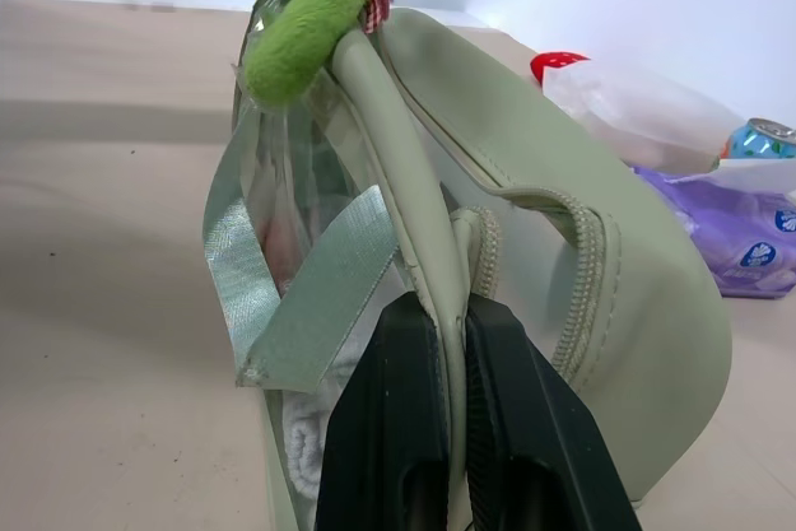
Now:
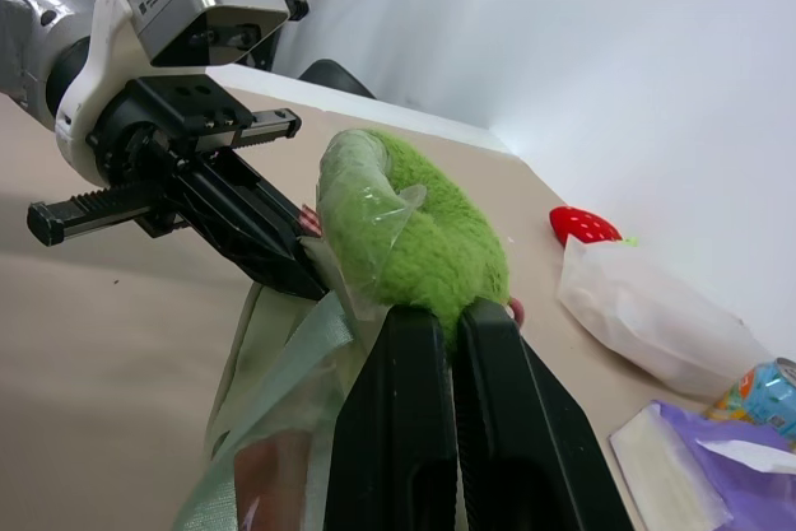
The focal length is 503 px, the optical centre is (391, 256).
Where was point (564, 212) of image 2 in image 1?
[542, 57]
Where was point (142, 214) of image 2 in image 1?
moved
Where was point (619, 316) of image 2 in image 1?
[595, 116]
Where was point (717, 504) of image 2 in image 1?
[683, 219]
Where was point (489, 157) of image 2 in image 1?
[467, 32]
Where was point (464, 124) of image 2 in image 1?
[439, 10]
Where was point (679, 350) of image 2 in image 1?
[658, 136]
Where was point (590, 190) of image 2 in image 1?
[568, 35]
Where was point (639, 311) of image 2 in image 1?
[614, 107]
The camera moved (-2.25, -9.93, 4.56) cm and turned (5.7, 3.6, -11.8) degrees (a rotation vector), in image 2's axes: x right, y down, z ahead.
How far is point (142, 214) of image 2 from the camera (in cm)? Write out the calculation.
Match in image 1: it moved, so can't triangulate
Estimated depth ≈ 18.7 cm
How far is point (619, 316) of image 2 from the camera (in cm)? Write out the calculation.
Match in image 1: (595, 116)
Lens distortion: small
With the camera's turn undone = (595, 116) rotated by (-5.7, -3.6, 11.8) degrees = (574, 210)
Shift in y = 210 - 316 = -106 px
Pixels from centre = 210 - 256 = -46 px
Depth = (focal length * move down - pixels from centre * move ahead) / shift = (503 * (-9.93) - (-46) * 4.56) / (-106) = (-4994.79 - (-209.76)) / (-106) = -4785.03 / (-106) = 45.1 cm
